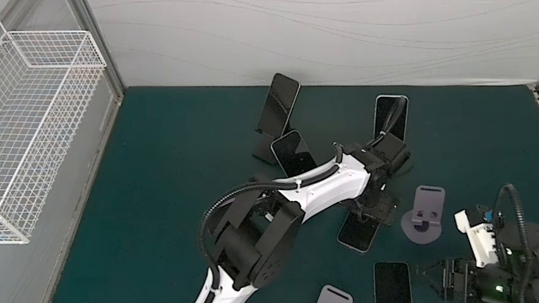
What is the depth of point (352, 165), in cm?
71.8
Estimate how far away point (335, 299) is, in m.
0.79
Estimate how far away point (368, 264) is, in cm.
90.8
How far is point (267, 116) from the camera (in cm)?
105.5
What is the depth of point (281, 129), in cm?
104.2
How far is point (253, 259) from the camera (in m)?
0.58
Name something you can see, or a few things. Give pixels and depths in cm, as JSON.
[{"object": "purple stand", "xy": [423, 224], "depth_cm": 91.8}, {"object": "phone on black back stand", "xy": [278, 98], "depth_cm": 138.7}]
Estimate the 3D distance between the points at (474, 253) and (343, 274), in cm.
31.0
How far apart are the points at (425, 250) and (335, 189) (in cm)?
38.7
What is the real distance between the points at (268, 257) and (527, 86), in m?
1.02
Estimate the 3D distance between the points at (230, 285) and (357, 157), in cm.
28.5
